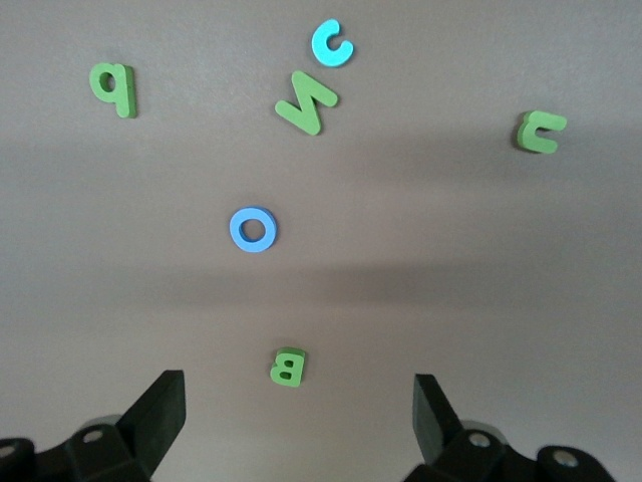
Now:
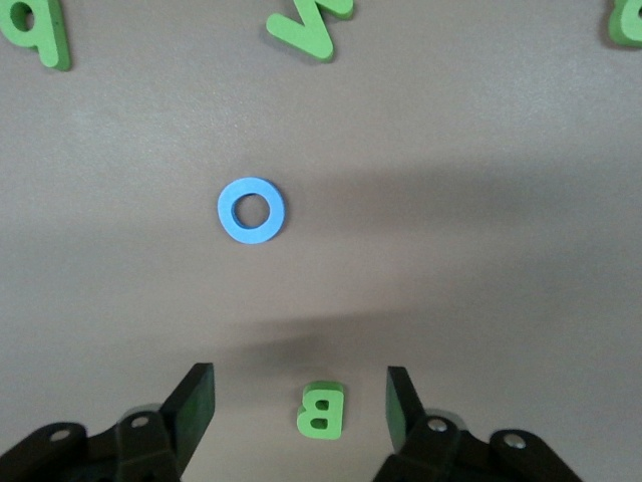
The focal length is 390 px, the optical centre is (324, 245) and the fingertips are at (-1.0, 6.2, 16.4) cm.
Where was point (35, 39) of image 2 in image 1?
[114, 98]
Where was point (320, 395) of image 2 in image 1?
[288, 357]
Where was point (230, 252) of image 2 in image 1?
[235, 255]
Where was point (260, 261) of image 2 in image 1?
[256, 264]
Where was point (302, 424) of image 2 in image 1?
[273, 374]
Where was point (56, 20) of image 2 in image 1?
[129, 85]
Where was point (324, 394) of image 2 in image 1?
[291, 357]
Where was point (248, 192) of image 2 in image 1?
[251, 217]
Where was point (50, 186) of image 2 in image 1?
[109, 195]
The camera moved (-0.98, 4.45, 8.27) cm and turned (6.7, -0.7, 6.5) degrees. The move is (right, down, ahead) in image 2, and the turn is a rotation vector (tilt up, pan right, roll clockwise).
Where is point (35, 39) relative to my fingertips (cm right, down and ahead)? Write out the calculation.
Same point in image 1: (114, 98)
Lens distortion: small
Corrected for the turn = (114, 98) rotated by (-6.7, 0.7, -6.5) degrees = (115, 172)
Disparity in y = 172 − 39 = 133 px
Pixels from centre = 172 − 245 = -73 px
Depth = (focal length × move down − pixels from centre × move ahead) ÷ disparity = (390 × 4.45 − (-73) × 8.27) ÷ 133 = (1735.5 − (-603.71)) ÷ 133 = 2339.21 ÷ 133 = 17.6 cm
Right of the camera = (x − centre x) × depth ÷ focal length = (35 − 324) × 17.6 ÷ 390 = -13.0 cm
Down from the camera = (y − centre y) × depth ÷ focal length = (39 − 245) × 17.6 ÷ 390 = -9.3 cm
Offset = (right, down, depth) − fingertips = (-13.0, -9.3, 17.6) − (-1.0, 6.2, 16.4) = (-12.0, -15.5, 1.2) cm
Would the fingertips close on that exact spot? no
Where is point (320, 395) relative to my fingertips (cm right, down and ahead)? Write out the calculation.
Same point in image 1: (288, 357)
Lens distortion: small, but there's too little parallax to triangulate reliably
Depth ≈ 21.1 cm
Right of the camera = (x − centre x) × depth ÷ focal length = (320 − 324) × 21.1 ÷ 390 = -0.2 cm
Down from the camera = (y − centre y) × depth ÷ focal length = (395 − 245) × 21.1 ÷ 390 = 8.1 cm
Offset = (right, down, depth) − fingertips = (-0.2, 8.1, 21.1) − (-1.0, 6.2, 16.4) = (0.8, 1.9, 4.7) cm
Would the fingertips close on that exact spot? no
